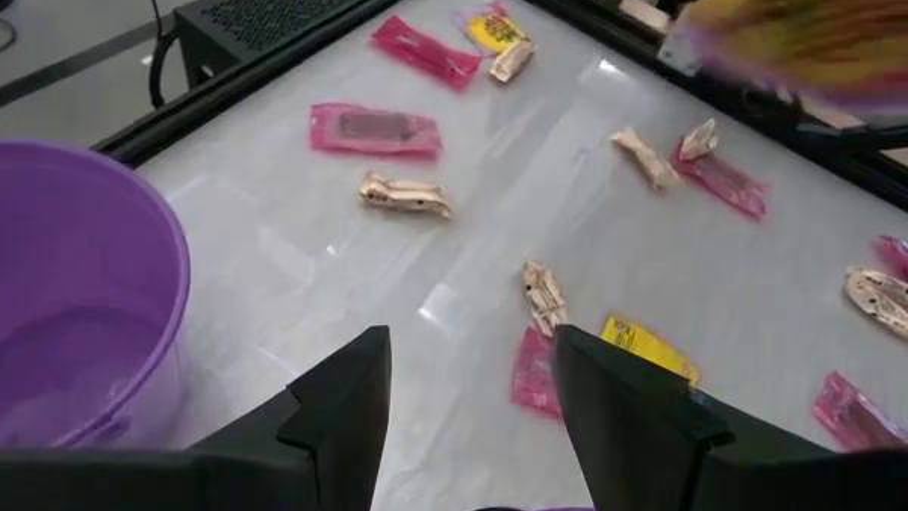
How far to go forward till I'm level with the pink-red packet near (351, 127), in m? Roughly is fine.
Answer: About 0.34 meters along the axis.
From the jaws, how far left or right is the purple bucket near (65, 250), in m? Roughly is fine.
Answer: 0.20 meters to the left, approximately.
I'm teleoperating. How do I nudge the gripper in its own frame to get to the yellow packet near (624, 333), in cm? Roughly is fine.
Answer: In the gripper's frame, the offset from the fingertips to the yellow packet near (624, 333) is 14 centimeters to the right, 11 centimeters down and 23 centimeters forward.
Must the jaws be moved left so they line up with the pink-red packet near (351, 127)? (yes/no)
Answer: yes
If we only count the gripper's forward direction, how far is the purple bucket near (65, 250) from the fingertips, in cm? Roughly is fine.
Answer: About 14 centimeters, forward only.
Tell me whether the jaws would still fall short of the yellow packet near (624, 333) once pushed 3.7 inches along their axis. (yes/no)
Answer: yes
